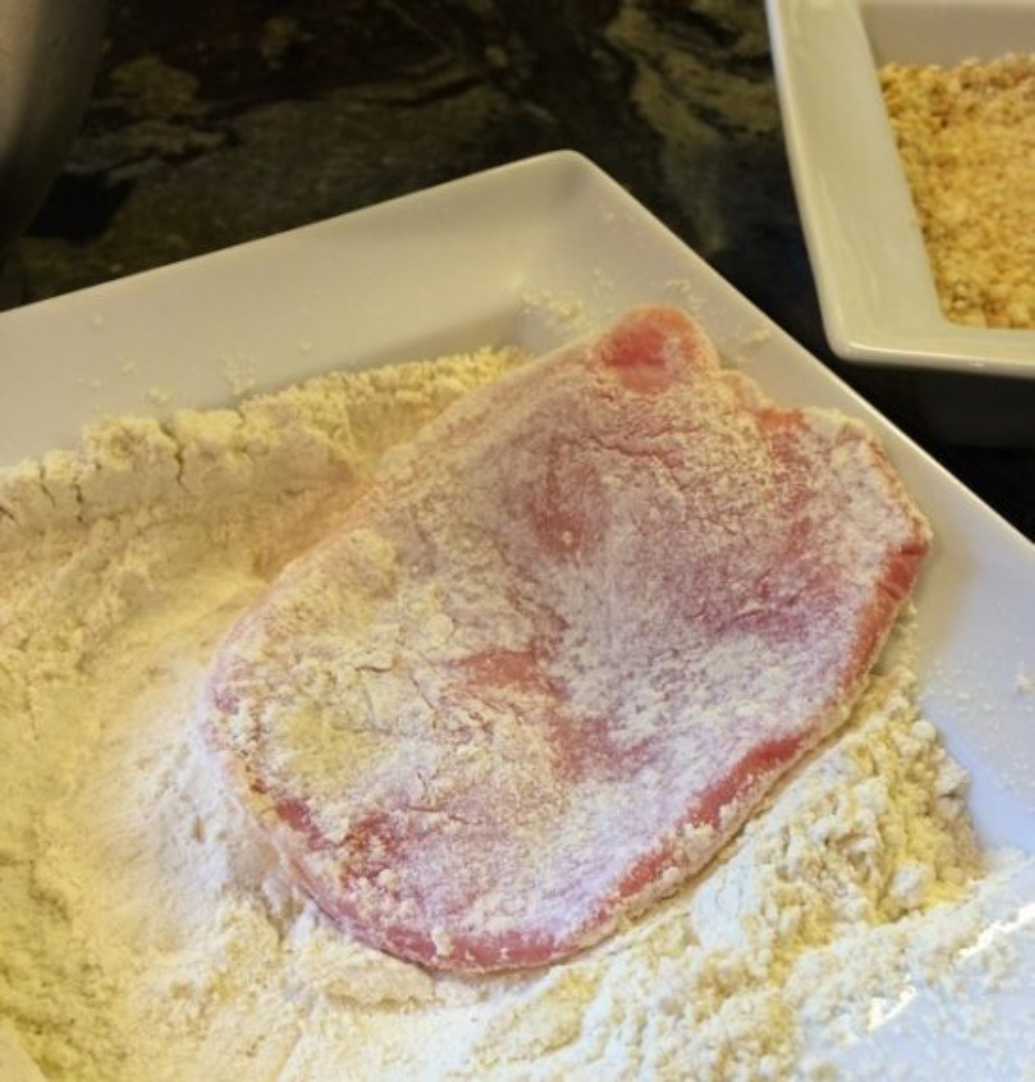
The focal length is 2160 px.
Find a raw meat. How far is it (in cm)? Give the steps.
Location: (559, 648)
Edge pixels: (288, 862), (853, 422)
Span in pixels = sqrt((853 - 288)^2 + (862 - 422)^2) = 716 px
Actual span ≈ 12.5 cm
Depth = focal length * actual span / span in pixels = 2160 * 12.5 / 716 = 37.7 cm
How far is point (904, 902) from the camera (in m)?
0.346
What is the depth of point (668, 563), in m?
0.383
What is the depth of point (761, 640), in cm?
37.4
